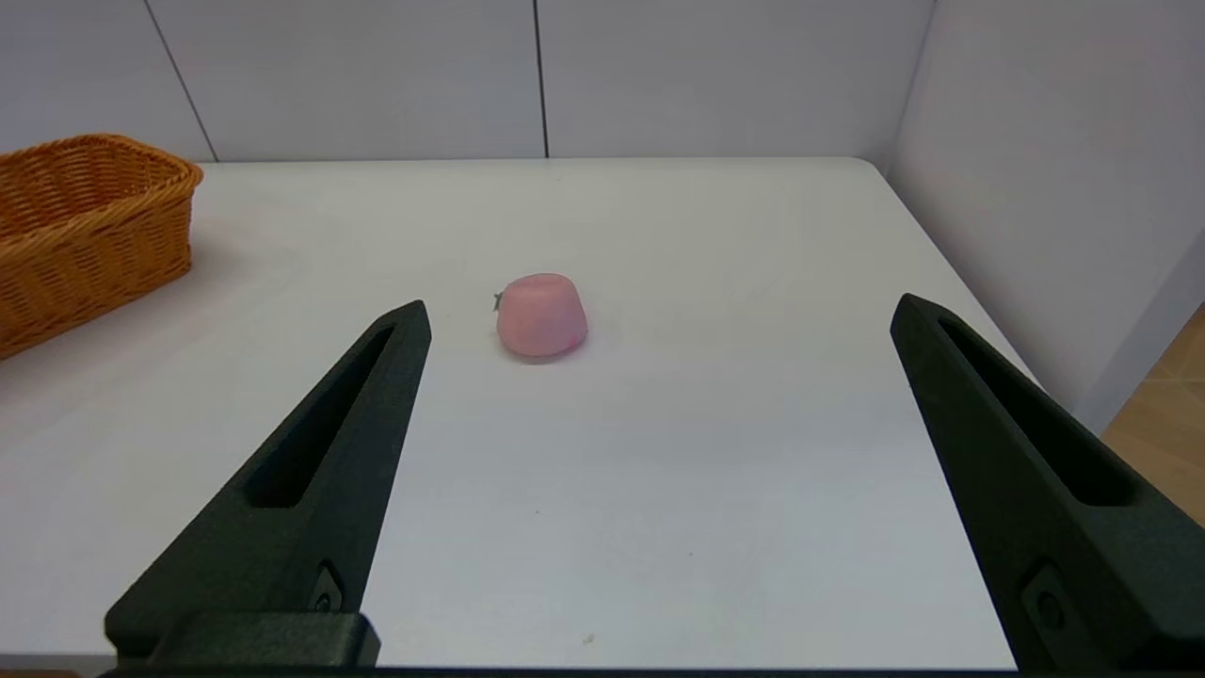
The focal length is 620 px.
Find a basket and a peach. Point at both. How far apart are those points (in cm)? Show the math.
Basket: pixel (85, 227), depth ~ 46.1 cm
Peach: pixel (541, 315), depth ~ 42.7 cm
Gap across the image ~ 37.3 cm
Depth gap = 46.1 - 42.7 = 3.4 cm
Distance = sqrt(gap across the image**2 + depth gap**2) = sqrt(37.3**2 + 3.4**2) = 37.5 cm
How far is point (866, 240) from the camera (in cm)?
55.4
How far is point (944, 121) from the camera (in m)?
0.573
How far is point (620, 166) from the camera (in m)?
0.684
